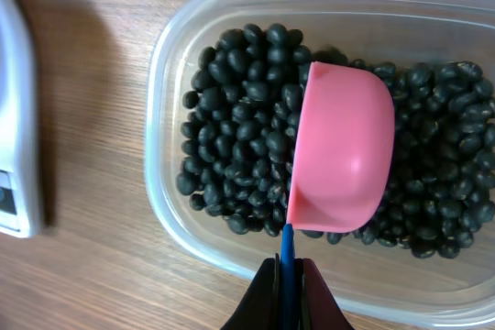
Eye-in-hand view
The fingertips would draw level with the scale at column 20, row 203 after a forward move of 0.135 m.
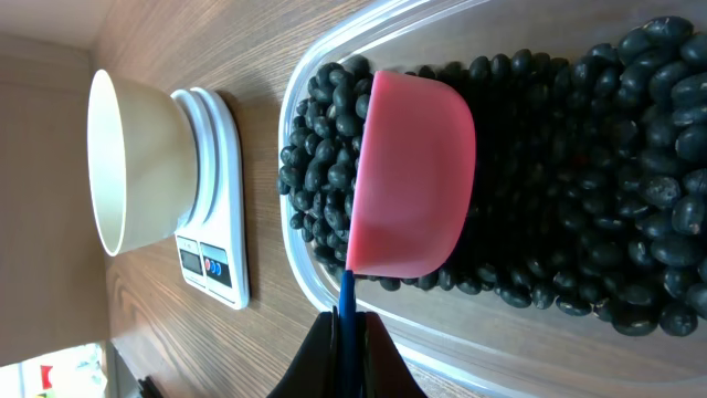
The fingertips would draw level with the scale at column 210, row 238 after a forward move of 0.236 m.
